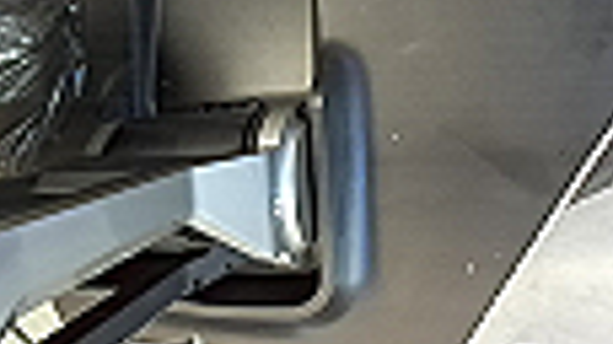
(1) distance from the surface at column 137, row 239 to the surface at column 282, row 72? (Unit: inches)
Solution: About 10 in apart.
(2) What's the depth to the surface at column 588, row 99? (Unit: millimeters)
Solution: It's 351 mm away.
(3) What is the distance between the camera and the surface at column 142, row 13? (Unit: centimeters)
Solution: It's about 47 cm away.
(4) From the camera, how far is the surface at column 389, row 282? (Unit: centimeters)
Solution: 39 cm from the camera.
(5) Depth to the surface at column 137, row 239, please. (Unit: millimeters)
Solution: That's 206 mm.
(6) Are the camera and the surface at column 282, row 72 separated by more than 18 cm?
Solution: yep
